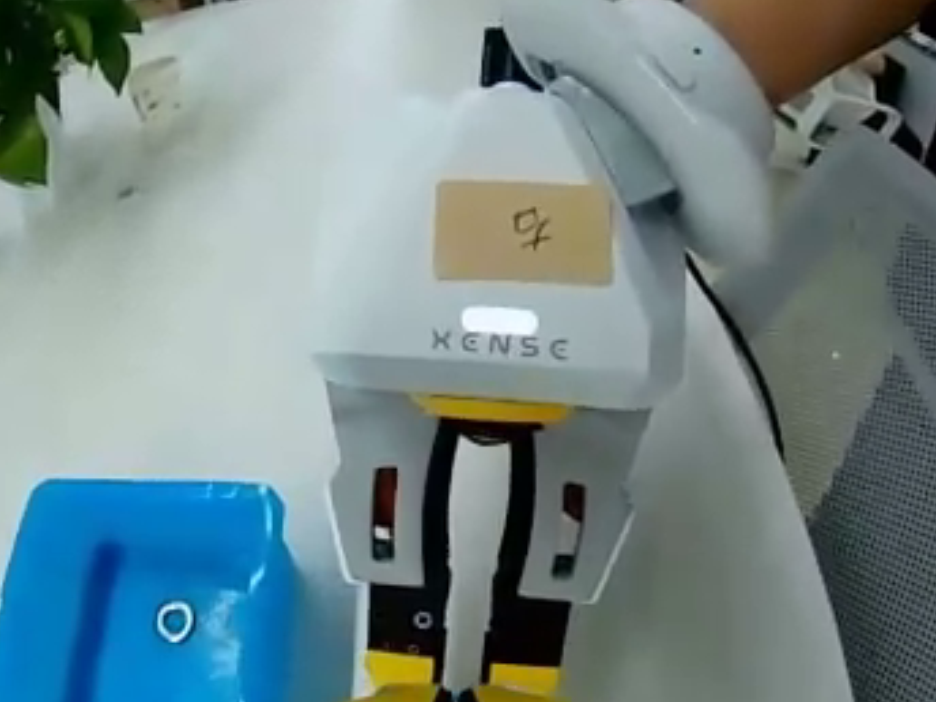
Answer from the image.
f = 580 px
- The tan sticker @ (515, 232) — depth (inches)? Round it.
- 3 in or so.
